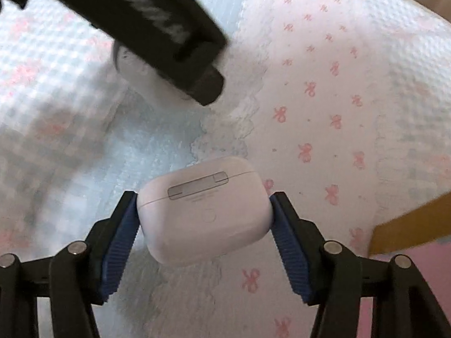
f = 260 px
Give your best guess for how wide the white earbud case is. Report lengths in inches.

2.2 in.

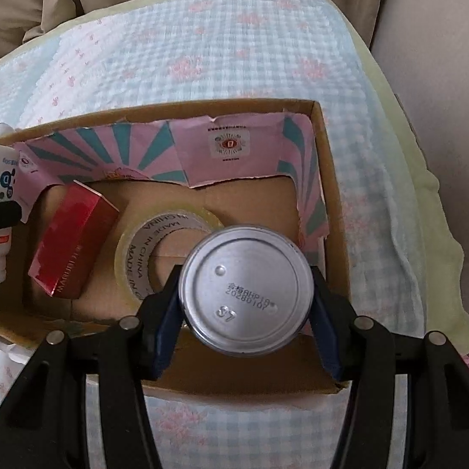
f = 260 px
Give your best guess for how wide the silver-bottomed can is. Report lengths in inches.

2.1 in.

